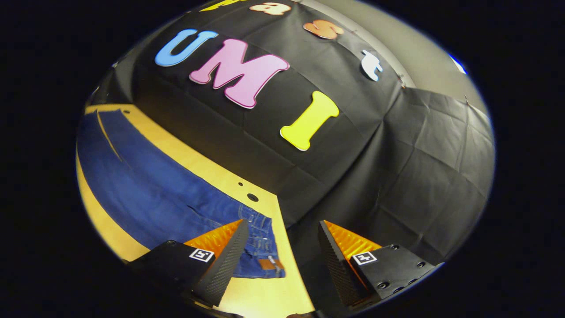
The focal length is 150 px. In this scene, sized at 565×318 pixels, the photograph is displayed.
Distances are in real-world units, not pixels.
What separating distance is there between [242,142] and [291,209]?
505mm

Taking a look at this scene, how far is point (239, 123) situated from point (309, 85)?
33.5 centimetres

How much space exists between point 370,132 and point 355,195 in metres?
0.406

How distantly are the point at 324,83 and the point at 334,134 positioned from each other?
27.2cm

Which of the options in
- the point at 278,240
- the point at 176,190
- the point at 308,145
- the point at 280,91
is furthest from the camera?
the point at 308,145

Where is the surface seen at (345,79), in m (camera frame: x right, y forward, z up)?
(0.307, 0.496, 0.438)

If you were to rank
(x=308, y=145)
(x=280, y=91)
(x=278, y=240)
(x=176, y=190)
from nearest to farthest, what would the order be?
(x=176, y=190) → (x=278, y=240) → (x=280, y=91) → (x=308, y=145)

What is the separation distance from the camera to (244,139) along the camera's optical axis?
20.82 inches

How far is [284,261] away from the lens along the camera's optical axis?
11.10 inches

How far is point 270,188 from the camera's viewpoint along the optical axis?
2.243 feet

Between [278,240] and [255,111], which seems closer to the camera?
[278,240]

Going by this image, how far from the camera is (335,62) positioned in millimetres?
454

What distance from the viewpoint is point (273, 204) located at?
23.56 inches

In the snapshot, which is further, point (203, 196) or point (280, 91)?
point (280, 91)

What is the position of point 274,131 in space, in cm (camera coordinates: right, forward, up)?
(-2.4, 53.3, 13.0)

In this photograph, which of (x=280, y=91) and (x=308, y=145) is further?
(x=308, y=145)

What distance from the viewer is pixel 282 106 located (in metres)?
0.493

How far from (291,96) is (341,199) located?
2.032 feet

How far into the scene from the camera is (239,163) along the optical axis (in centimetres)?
59.0

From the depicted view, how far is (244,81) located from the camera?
0.416 m

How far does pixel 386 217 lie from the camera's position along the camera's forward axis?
0.478 m

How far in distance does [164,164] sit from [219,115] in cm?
28.9

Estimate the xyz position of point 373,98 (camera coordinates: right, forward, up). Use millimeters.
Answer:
(515, 564, 391)
